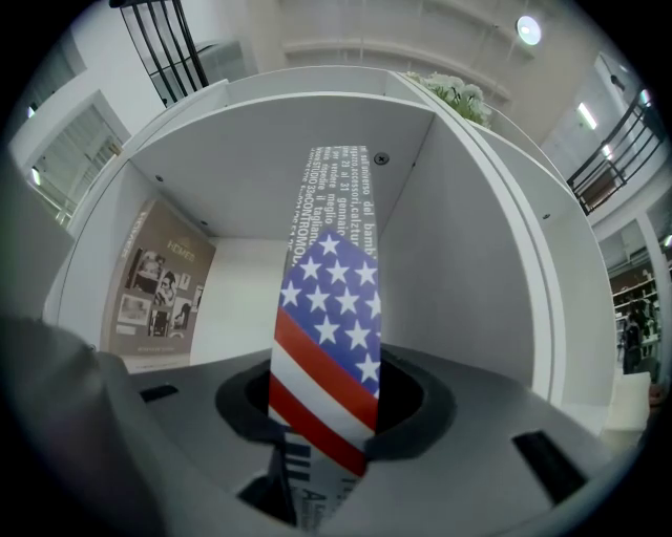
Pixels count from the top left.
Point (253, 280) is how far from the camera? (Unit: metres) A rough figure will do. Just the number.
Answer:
0.28
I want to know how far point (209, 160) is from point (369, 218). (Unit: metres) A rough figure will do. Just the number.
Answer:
0.20
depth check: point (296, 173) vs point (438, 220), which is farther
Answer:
point (296, 173)
